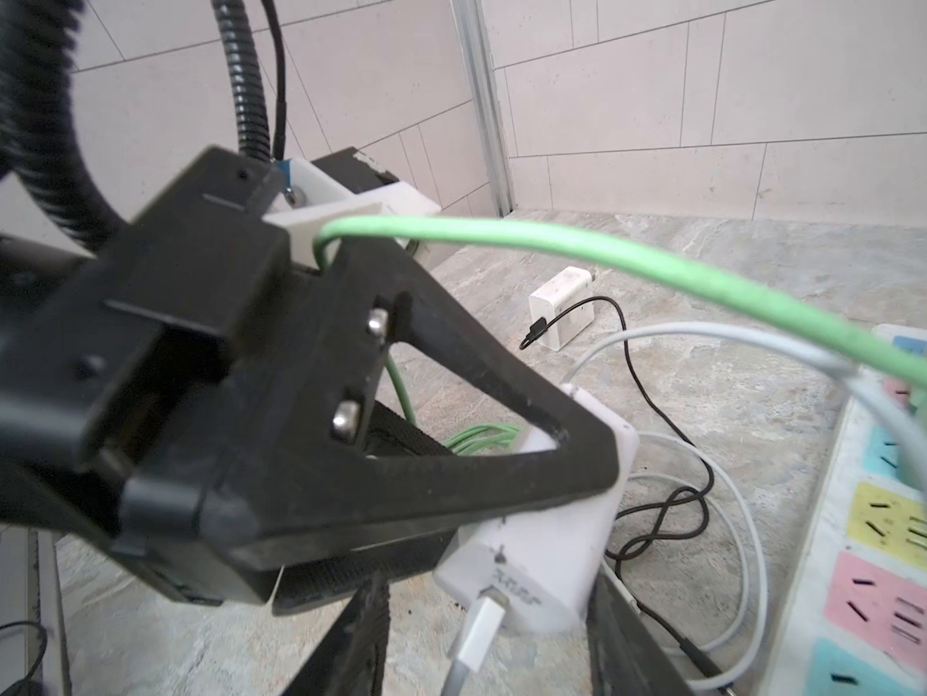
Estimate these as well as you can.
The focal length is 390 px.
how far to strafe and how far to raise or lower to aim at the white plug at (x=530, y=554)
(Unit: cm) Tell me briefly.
About 1.1cm right and 1.8cm up.
